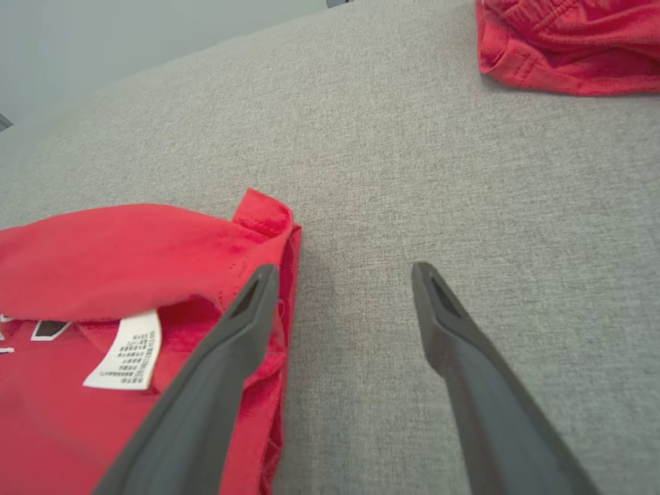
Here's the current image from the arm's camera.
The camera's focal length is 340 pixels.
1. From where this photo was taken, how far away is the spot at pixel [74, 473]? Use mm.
Somewhere near 142 mm.
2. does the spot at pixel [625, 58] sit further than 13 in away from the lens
no
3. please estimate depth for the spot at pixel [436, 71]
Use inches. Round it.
Approximately 8 in.
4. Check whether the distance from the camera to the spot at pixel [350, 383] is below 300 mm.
yes
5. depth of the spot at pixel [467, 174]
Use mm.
That's 164 mm.
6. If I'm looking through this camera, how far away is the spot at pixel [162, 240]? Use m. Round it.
I'd estimate 0.18 m.
